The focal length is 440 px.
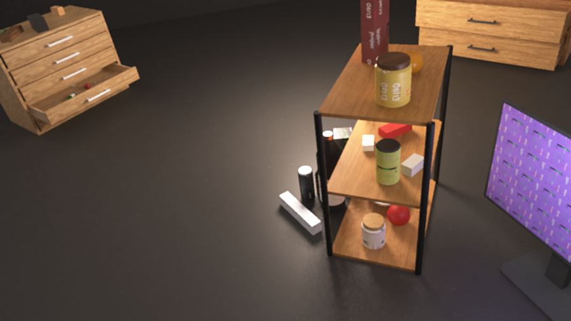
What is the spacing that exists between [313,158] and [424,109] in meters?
0.823

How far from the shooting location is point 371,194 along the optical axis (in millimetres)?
1220

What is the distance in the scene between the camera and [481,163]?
1683 mm

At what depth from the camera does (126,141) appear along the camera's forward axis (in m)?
2.133

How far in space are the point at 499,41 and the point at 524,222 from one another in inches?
51.73

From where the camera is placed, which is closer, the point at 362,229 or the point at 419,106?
the point at 419,106

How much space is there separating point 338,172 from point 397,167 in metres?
0.184

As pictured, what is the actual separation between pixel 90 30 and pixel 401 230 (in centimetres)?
189.4

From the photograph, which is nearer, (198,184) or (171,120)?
(198,184)

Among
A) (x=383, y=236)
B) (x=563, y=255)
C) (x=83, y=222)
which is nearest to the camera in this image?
(x=563, y=255)

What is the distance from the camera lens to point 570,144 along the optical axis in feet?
3.333

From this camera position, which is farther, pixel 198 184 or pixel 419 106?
pixel 198 184

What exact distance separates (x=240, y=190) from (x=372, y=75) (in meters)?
0.741

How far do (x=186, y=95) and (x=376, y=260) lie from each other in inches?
59.96

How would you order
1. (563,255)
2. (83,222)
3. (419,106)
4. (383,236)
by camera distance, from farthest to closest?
1. (83,222)
2. (383,236)
3. (563,255)
4. (419,106)

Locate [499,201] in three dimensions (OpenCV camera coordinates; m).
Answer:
(0.634, 0.122, 1.312)

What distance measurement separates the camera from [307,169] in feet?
5.131

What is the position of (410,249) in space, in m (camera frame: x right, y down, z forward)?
(0.389, 0.277, 1.380)

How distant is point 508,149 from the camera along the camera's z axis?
3.960 feet

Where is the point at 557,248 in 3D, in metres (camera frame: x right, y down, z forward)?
(0.711, 0.230, 1.154)

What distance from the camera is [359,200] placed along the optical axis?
158.6 centimetres

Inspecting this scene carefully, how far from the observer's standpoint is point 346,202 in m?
1.599

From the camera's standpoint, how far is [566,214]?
1.091 metres
